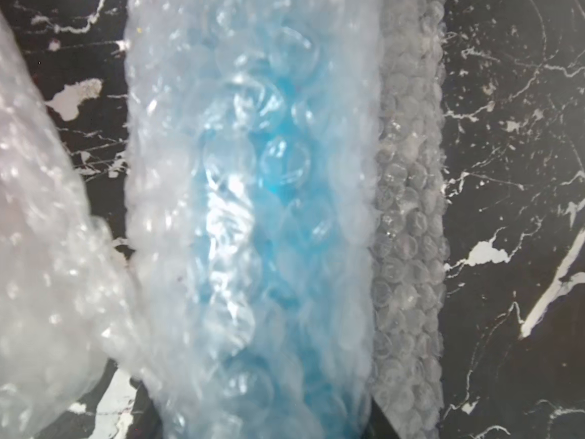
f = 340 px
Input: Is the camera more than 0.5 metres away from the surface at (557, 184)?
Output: no
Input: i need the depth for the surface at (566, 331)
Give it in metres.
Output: The camera is 0.208 metres from the surface at (566, 331).
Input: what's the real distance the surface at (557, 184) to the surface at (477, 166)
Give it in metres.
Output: Looks like 0.061 metres.
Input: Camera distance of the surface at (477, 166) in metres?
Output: Close to 0.187 metres.
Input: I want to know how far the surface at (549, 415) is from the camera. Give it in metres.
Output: Approximately 0.201 metres.
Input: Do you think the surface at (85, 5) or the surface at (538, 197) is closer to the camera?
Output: That would be the surface at (85, 5).
